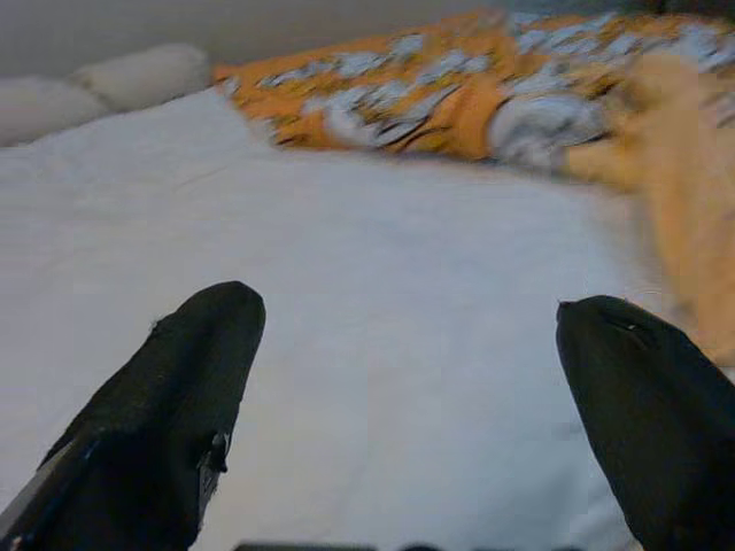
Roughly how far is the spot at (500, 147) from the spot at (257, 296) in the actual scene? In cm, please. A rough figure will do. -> 50
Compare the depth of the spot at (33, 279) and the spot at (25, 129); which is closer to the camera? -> spot at (33, 279)
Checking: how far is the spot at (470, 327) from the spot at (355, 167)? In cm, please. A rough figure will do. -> 34
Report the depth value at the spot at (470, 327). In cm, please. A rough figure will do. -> 37
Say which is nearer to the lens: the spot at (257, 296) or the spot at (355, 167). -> spot at (257, 296)
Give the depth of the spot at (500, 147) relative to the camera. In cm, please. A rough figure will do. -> 54
